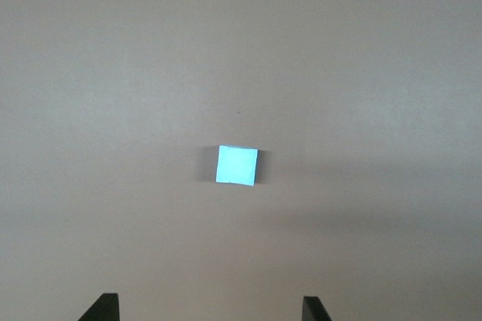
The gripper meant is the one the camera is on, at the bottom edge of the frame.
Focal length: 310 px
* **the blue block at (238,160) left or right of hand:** right
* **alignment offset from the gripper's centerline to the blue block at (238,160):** right by 2.2 cm, then up by 8.9 cm
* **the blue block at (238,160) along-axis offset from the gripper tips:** 34.1 cm
